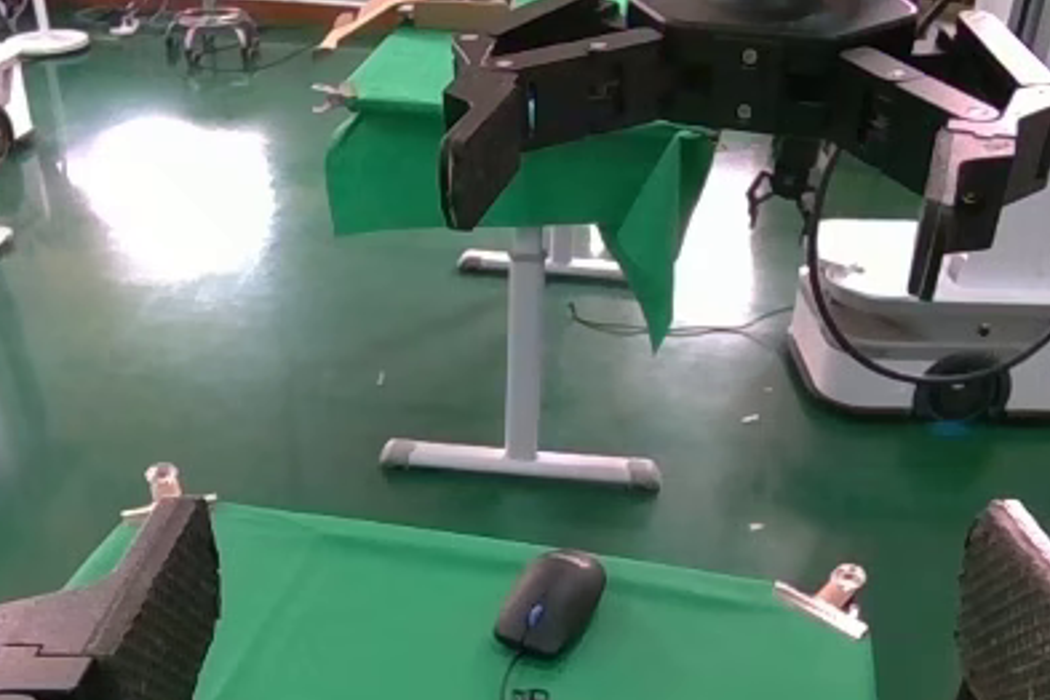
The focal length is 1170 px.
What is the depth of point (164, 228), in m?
3.07
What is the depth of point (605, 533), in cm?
204.1
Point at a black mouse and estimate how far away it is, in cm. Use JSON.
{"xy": [551, 602], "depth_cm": 81.7}
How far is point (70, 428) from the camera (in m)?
2.26
